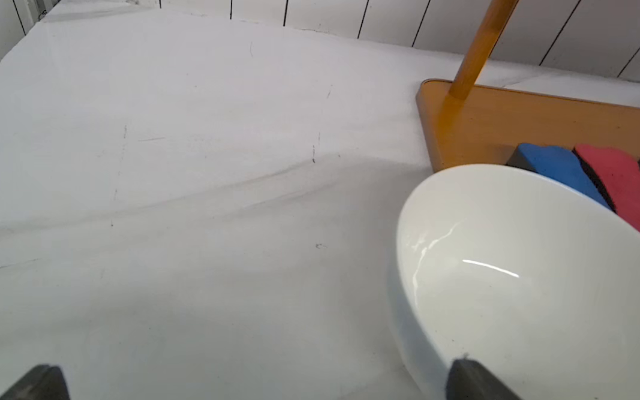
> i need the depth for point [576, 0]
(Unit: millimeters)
Point [576, 0] has a depth from the camera of 385 millimeters.
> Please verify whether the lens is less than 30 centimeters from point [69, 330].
yes
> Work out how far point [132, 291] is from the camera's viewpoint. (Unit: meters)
Measured from the camera, point [132, 291] is 0.194 meters away.
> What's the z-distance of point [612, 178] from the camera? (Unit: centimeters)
The camera sees point [612, 178] at a depth of 28.8 centimeters.
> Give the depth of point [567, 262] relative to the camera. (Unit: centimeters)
From the viewpoint of this photo, point [567, 262] is 21.4 centimeters away.
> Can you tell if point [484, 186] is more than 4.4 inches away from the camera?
yes
